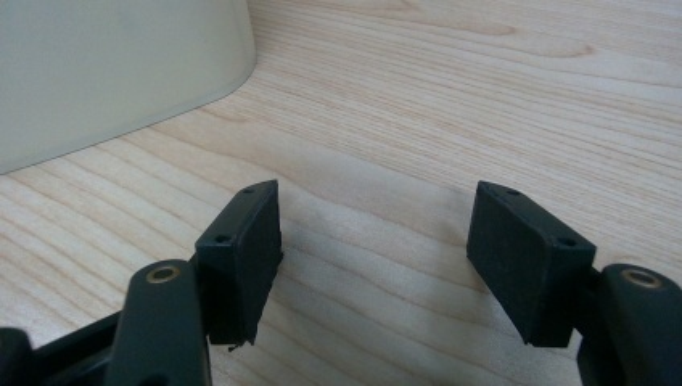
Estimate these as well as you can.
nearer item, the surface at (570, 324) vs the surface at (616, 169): the surface at (570, 324)
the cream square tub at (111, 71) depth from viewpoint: 11 cm
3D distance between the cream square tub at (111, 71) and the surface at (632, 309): 14 cm
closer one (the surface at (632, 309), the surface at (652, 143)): the surface at (632, 309)
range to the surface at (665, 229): 11 cm
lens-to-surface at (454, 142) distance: 13 cm
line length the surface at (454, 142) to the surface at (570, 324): 8 cm
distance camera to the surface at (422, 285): 10 cm
